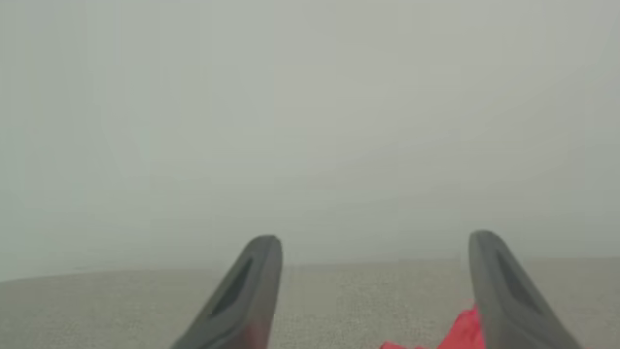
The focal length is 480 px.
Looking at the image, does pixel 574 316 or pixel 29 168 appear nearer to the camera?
pixel 574 316

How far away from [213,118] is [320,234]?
20.9 cm

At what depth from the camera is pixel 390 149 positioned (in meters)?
0.638

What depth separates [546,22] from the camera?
1.912ft

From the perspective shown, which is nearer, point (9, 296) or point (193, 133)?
point (9, 296)

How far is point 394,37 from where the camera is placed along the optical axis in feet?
1.960

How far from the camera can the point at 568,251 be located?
0.672 metres

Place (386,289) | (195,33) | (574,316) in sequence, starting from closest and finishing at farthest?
(574,316) → (386,289) → (195,33)

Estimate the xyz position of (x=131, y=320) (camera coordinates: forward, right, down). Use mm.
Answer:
(418, -148, 123)

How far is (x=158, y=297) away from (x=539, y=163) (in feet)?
1.680

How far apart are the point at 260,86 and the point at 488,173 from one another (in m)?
0.327

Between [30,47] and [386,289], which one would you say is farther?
[30,47]

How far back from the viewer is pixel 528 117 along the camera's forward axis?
2.026ft

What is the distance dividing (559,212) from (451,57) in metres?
0.284

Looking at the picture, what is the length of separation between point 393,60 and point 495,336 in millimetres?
559

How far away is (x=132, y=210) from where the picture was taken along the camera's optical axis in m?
0.681

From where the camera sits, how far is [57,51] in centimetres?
62.2

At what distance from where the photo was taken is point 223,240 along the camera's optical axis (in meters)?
0.687

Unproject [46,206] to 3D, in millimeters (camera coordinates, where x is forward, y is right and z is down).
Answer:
(685, -344, 44)

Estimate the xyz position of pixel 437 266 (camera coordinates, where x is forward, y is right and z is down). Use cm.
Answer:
(47.9, 13.3, 9.7)

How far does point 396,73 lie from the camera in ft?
1.999

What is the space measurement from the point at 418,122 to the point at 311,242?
0.226m

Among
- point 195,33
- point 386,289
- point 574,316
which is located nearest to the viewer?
point 574,316
